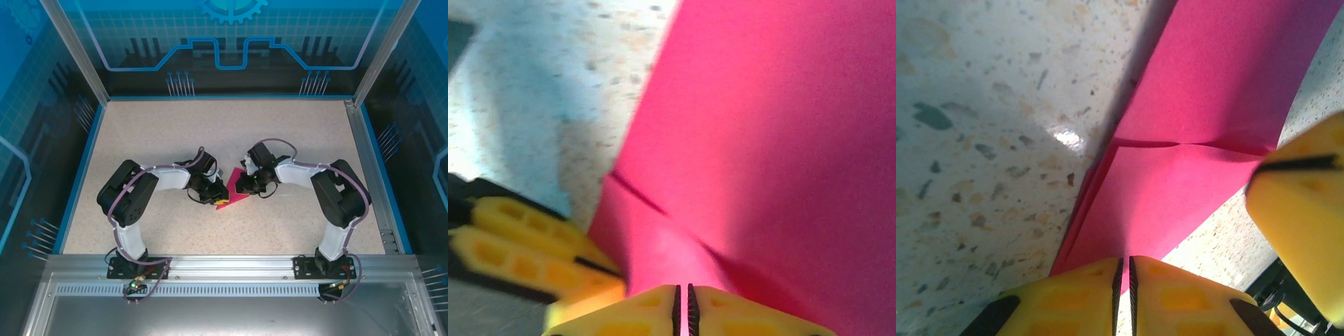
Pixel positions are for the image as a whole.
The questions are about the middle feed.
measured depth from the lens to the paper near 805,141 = 3.1 in
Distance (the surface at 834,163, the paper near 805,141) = 0.3 in
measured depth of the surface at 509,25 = 5.5 in
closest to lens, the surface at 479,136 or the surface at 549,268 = The surface at 549,268
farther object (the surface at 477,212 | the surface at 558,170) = The surface at 558,170
